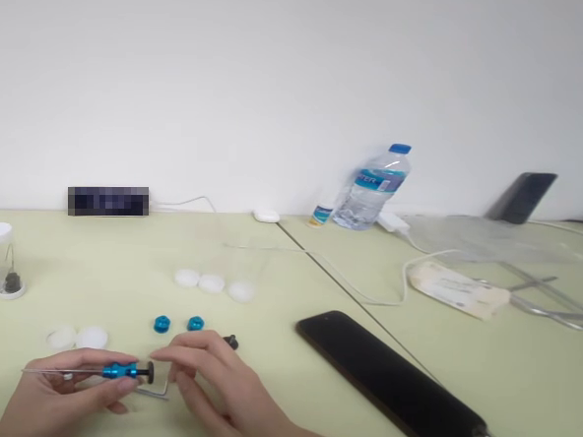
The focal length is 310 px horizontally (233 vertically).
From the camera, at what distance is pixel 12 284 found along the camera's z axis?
30.2cm

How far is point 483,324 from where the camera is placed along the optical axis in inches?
22.70

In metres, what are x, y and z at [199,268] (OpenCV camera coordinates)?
(-0.129, 0.103, 0.471)

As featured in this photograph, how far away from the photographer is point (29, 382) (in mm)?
195

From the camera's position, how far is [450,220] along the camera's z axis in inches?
36.80

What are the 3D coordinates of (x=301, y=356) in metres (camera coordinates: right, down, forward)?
(0.005, 0.204, 0.406)

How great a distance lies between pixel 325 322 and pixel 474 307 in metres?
0.235

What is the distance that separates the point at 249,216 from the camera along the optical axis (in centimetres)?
69.9

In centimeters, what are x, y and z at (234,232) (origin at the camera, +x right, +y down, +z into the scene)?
(-10.3, 3.7, 62.1)

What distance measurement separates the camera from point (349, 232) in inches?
30.08

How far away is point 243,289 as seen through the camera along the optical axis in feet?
1.542

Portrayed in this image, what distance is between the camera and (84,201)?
0.518 metres

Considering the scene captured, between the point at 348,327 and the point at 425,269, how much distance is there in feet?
0.816

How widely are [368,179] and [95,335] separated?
607mm

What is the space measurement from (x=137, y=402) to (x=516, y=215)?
3.286ft

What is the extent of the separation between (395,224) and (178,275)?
49.8cm

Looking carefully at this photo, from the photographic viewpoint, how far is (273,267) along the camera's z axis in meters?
0.542
